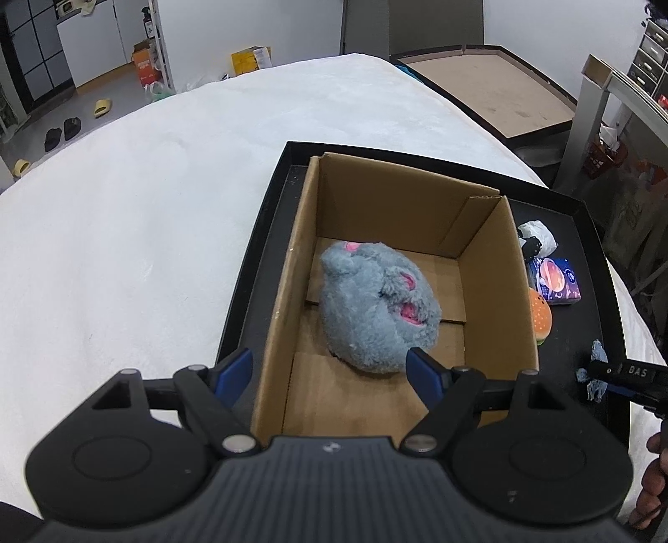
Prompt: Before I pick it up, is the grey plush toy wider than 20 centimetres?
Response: nope

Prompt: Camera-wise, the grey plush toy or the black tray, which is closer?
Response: The grey plush toy is in front.

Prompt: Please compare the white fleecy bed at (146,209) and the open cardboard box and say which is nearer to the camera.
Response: The open cardboard box is the nearer one.

